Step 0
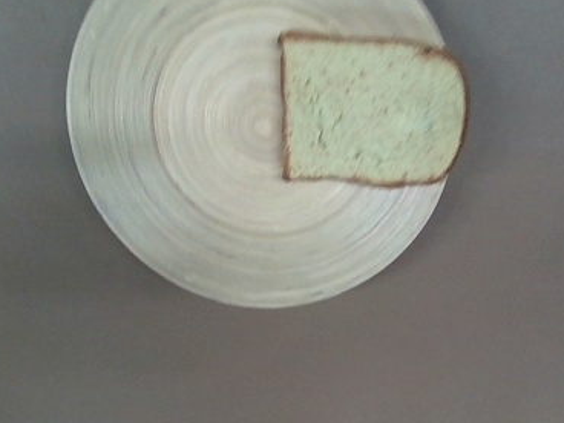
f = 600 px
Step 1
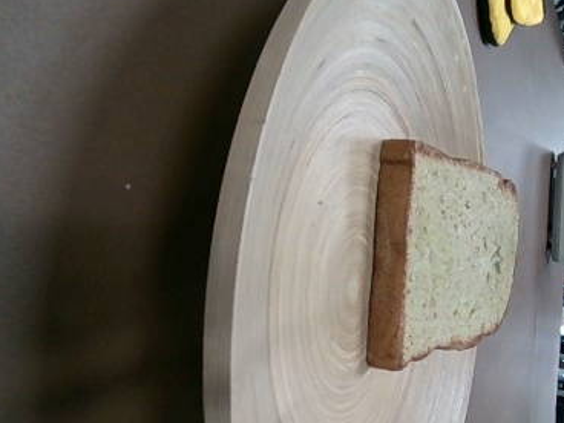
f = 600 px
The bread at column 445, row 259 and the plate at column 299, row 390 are 130 mm apart.
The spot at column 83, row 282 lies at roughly 158 mm from the camera.
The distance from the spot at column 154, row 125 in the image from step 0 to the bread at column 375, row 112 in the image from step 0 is 181 mm.
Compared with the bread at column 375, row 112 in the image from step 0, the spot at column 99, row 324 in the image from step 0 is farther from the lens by 120 mm.
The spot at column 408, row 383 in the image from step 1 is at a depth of 340 mm.
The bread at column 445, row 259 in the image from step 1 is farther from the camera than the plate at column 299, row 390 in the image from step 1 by 89 mm.
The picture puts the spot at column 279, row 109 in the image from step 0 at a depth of 497 mm.
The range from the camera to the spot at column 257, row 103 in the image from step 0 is 496 mm.
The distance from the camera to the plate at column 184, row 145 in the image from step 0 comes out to 508 mm.
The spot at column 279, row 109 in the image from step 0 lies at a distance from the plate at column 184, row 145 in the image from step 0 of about 85 mm.
